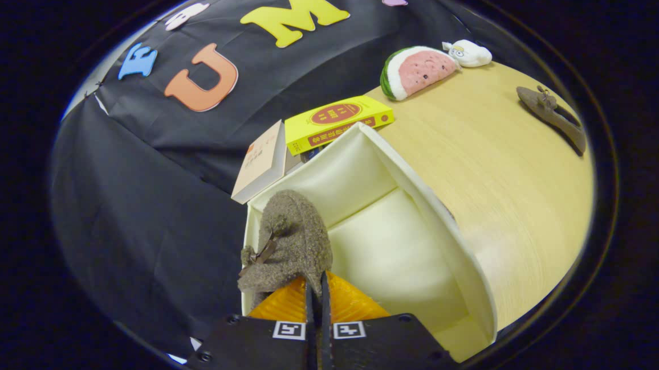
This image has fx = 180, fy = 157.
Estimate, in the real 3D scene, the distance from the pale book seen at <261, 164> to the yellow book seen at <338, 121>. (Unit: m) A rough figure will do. About 0.22 meters apart.
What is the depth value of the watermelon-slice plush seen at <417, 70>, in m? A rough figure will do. I'd estimate 0.36 meters.
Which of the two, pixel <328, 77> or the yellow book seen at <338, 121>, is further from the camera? Pixel <328, 77>, by depth.
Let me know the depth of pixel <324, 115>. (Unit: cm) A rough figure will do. Estimated at 45 centimeters.
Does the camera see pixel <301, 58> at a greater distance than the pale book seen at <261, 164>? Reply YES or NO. YES
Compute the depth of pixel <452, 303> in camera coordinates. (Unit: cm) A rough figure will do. It's roughly 13 centimeters from the lens.
